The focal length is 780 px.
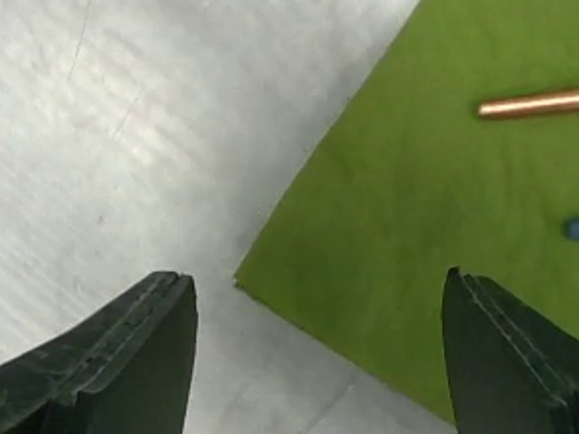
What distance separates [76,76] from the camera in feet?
0.588

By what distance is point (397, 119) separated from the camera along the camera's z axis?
0.573 feet

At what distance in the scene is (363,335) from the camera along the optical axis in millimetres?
188

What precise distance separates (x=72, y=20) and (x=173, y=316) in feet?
0.269

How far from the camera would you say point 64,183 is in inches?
7.30

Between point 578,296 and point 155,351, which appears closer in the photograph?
point 155,351

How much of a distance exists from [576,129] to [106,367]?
0.122 meters

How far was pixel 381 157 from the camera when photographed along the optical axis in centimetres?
17.7

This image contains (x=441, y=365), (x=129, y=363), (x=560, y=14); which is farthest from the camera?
(x=441, y=365)

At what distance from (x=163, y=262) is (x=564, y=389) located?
0.392 ft

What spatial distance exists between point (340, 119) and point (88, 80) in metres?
0.058

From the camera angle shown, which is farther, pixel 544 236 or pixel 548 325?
pixel 544 236

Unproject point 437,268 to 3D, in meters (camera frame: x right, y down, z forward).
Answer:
(0.035, 0.012, 0.183)

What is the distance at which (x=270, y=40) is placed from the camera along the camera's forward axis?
174mm

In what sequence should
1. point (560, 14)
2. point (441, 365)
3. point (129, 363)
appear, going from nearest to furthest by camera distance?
1. point (129, 363)
2. point (560, 14)
3. point (441, 365)

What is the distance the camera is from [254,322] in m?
0.191

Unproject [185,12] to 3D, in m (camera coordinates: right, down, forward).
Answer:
(-0.023, -0.046, 0.174)

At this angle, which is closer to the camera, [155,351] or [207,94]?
[155,351]

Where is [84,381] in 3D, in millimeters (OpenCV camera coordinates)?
(-24, 19, 92)

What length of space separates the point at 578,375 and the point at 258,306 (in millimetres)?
107

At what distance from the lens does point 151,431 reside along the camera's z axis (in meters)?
0.117

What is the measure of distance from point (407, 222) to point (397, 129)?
0.022 metres

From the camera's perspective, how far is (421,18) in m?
0.169
